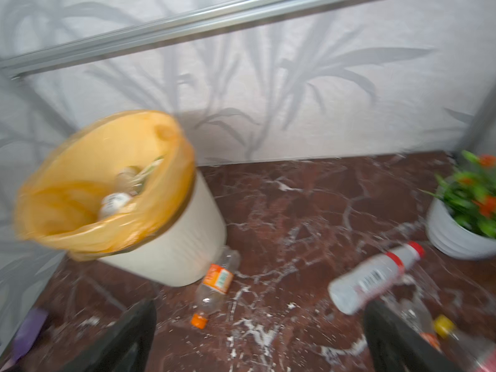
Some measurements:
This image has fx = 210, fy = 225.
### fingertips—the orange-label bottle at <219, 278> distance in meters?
roughly 0.387 metres

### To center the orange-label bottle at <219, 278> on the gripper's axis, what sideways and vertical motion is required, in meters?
left: 0.084 metres, then down: 0.273 metres

